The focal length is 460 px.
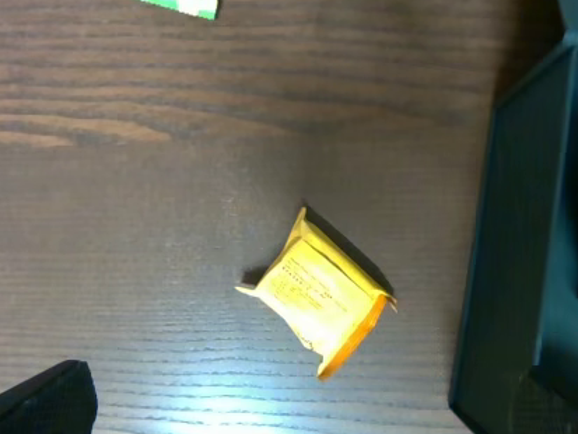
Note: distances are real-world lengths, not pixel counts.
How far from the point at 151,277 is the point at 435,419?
0.608 ft

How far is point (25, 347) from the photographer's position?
27.1 cm

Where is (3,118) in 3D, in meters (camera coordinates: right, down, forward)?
(-0.178, -0.061, 0.287)

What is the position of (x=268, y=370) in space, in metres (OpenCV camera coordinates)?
(-0.012, 0.089, 0.263)

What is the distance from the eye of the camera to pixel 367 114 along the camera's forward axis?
0.907ft

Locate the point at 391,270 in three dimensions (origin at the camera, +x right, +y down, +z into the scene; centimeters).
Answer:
(6.0, 3.2, 26.6)

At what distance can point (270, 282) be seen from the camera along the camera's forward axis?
9.47 inches

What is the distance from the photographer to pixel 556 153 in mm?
192

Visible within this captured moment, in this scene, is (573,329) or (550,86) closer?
(550,86)

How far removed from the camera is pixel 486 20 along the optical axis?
10.98 inches

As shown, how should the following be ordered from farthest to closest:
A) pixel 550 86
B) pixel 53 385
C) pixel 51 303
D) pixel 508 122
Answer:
pixel 51 303 > pixel 508 122 > pixel 550 86 > pixel 53 385

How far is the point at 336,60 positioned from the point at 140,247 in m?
0.164

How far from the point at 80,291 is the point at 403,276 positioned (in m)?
0.193

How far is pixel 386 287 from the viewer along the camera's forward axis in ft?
0.870

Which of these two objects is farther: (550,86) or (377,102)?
(377,102)

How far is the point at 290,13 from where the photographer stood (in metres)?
0.285

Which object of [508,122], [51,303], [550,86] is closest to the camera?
[550,86]

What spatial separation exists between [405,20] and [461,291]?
16.9cm

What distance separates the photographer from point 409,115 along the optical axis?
0.903ft

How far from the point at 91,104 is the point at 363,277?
0.644 feet

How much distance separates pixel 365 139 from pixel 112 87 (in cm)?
16.0

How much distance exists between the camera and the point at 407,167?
0.272 meters
